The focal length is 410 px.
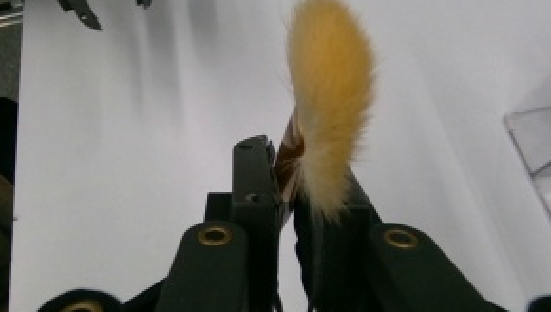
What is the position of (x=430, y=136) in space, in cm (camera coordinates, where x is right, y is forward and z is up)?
(9.6, 26.7, 1.3)

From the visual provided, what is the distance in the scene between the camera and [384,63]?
289 millimetres

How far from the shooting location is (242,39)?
0.988 ft

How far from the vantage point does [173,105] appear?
28.1cm

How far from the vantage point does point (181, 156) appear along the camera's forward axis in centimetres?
26.7

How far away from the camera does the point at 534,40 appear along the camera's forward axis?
0.293 m

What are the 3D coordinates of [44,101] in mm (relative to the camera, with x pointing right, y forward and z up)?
(-170, 287, 40)

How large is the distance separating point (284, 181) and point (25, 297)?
0.216m

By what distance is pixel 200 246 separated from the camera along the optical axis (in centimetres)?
7.1

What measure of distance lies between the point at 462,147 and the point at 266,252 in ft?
0.714

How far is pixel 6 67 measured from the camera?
1.040 m

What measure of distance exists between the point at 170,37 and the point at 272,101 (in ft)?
0.320

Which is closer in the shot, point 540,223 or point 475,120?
point 540,223

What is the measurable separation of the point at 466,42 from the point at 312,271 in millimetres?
267

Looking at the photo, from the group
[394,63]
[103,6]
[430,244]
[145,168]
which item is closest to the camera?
[430,244]

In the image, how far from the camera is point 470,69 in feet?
0.937

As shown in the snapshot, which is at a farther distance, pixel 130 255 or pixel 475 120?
pixel 475 120

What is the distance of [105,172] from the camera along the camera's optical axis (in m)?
0.264

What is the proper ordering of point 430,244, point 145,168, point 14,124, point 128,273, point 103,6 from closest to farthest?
point 430,244
point 128,273
point 145,168
point 103,6
point 14,124

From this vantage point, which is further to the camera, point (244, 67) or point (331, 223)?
point (244, 67)

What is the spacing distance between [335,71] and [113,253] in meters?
0.215

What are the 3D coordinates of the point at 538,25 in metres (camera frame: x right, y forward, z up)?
(0.181, 0.297, 0.091)

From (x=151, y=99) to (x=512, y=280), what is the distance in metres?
0.244
